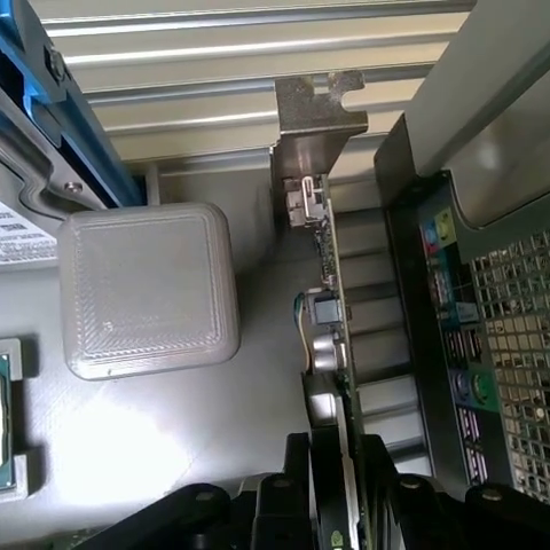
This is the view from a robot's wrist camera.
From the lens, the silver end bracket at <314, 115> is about 3.9 inches away.
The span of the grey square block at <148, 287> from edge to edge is 1.1 inches.
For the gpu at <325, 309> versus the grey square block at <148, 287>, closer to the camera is the grey square block.
